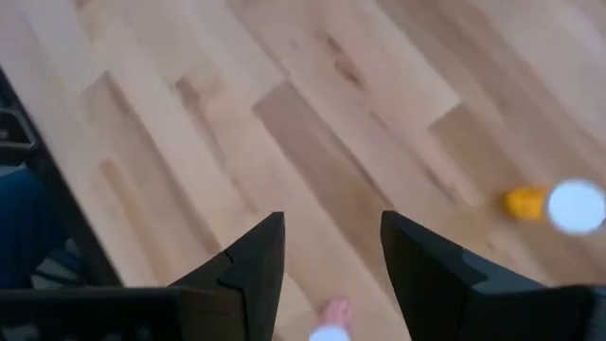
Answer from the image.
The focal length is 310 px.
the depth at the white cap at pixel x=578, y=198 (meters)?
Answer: 0.156
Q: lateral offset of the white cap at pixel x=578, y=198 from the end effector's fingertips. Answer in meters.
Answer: 0.128 to the right
